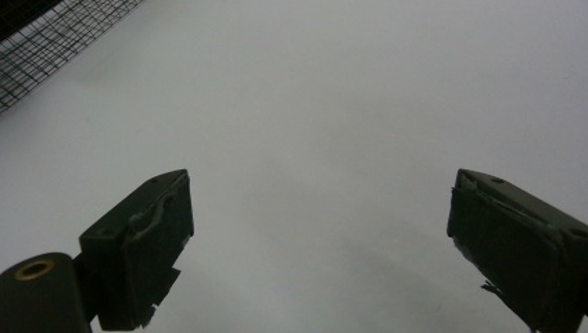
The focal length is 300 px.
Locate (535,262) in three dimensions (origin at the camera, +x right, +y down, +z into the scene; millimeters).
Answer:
(51, 21, 63)

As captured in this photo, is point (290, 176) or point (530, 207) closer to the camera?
point (530, 207)

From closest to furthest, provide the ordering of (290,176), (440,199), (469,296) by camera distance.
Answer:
(469,296) < (440,199) < (290,176)

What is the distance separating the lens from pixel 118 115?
0.856ft

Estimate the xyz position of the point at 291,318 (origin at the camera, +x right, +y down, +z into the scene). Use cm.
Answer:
(-0.1, 7.4, 14.6)

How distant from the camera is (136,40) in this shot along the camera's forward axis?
32.1cm

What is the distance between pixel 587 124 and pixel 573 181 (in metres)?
0.04

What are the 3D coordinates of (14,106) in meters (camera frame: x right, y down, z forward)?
(-0.286, -0.062, 0.307)

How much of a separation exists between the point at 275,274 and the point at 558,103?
0.19 meters

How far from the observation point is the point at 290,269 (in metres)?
0.16

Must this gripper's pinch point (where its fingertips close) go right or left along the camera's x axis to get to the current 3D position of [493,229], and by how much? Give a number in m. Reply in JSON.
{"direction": "right", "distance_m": 0.041}

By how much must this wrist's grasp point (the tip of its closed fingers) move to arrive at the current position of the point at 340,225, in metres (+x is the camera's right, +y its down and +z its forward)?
(0.017, 0.026, 0.052)

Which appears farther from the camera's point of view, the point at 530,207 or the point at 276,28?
the point at 276,28

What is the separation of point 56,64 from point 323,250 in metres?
0.36

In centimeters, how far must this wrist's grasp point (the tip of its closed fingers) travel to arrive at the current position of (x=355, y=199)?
6.5

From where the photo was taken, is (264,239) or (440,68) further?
(440,68)

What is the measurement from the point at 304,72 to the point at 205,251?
149mm

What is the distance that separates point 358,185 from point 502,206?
10.2cm

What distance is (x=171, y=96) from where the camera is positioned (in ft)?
0.85

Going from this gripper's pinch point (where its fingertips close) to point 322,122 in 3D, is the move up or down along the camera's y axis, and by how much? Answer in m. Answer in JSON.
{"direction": "up", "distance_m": 0.036}

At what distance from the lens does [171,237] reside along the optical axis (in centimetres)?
7.8

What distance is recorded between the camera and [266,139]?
0.21 meters

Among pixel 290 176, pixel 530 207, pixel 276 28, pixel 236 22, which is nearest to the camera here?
pixel 530 207

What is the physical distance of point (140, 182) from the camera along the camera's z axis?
21.5 centimetres

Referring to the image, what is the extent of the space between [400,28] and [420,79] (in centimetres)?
6.0

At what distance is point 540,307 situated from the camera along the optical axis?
0.06 meters

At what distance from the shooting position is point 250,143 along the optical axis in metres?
0.21
